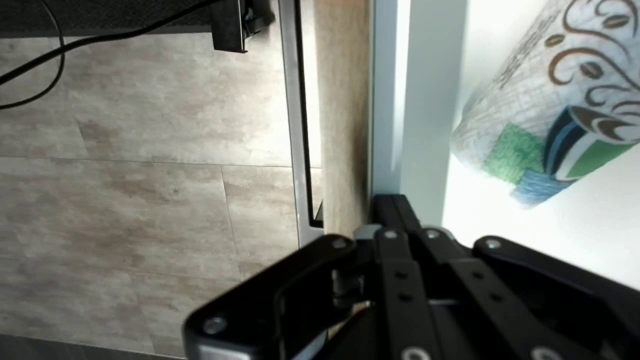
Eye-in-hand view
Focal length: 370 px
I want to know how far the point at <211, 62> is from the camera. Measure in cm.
101.4 centimetres
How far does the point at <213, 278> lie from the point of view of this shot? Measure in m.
1.368 metres
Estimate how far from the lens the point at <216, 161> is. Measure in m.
1.152 metres
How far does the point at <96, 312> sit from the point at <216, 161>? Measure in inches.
39.3 inches
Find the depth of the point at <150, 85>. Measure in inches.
42.3 inches
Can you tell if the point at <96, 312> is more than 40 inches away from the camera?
yes
